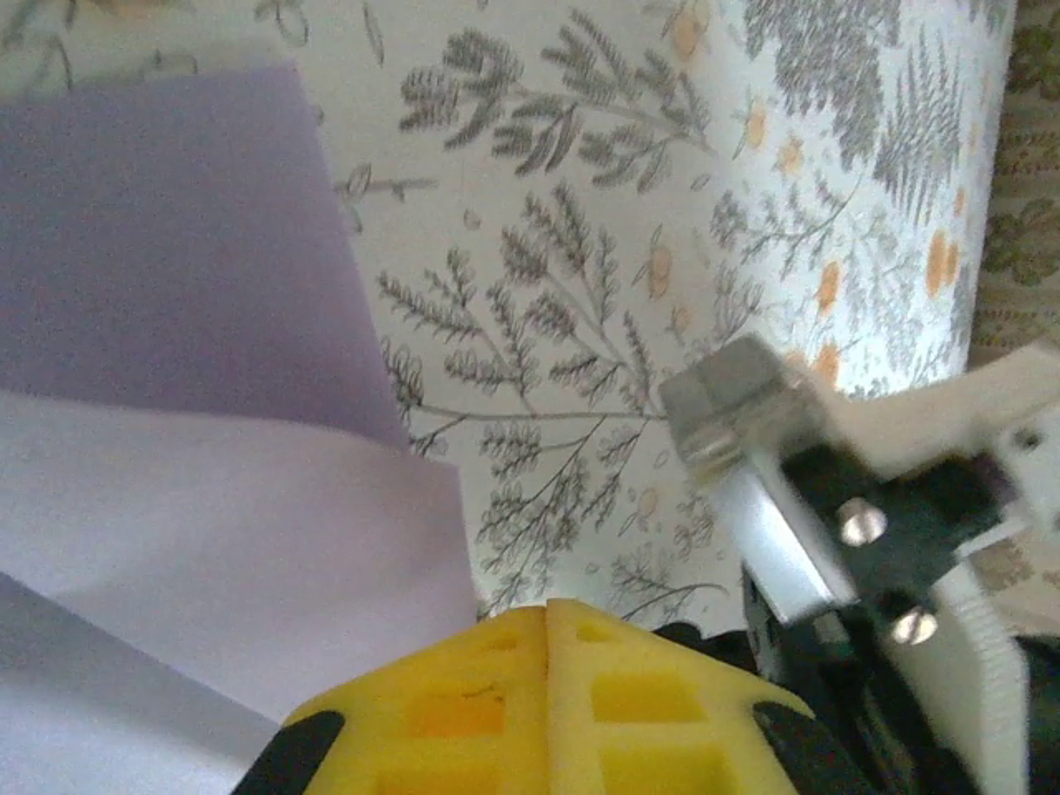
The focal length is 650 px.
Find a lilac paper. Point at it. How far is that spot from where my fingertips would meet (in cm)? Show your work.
Where the fingertips would meet: at (548, 634), depth ≈ 9.4 cm
Lilac paper: at (178, 272), depth ≈ 9.2 cm
Ahead = object depth − fingertip depth = 9.2 − 9.4 = -0.2 cm
Right of the fingertips ≈ -5.3 cm
Down from the fingertips ≈ -5.2 cm
Total distance = √(ahead² + right² + down²) = √((-0.2)² + (-5.3)² + (-5.2)²) = 7.4 cm
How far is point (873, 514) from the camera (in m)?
0.09
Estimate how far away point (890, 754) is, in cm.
11.5
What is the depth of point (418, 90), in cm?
11.6
